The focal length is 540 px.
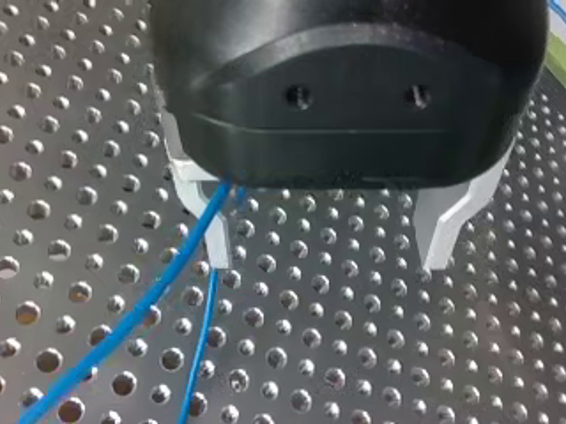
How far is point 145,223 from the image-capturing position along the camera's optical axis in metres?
0.24

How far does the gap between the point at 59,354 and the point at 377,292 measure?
0.485ft

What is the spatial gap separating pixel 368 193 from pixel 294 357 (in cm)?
10.8

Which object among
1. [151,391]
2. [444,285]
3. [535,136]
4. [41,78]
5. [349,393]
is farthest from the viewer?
[535,136]

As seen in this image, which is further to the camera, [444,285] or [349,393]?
[444,285]

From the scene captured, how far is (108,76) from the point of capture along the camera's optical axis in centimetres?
27.3

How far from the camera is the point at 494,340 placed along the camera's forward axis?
28.0 cm

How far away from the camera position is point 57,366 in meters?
0.20

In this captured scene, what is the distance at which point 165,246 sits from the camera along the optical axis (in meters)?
0.24

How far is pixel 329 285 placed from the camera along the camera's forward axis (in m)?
0.26

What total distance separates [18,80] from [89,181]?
0.199 ft

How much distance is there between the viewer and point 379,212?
0.29m

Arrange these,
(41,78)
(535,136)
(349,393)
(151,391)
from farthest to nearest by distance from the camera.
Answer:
(535,136) > (41,78) > (349,393) > (151,391)

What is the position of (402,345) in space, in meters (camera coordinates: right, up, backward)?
(0.058, -0.065, -0.258)

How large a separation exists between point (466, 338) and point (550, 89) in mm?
250

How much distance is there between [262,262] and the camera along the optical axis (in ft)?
0.84

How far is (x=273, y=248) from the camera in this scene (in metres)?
0.26

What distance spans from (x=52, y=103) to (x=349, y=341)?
177 millimetres

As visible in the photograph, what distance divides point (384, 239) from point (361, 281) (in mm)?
32

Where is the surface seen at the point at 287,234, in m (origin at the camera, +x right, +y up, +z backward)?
(0.002, -0.011, -0.266)

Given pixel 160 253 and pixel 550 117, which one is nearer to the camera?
pixel 160 253

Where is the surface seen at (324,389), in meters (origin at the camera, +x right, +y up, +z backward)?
(0.018, -0.077, -0.232)

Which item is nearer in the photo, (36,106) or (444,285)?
(36,106)
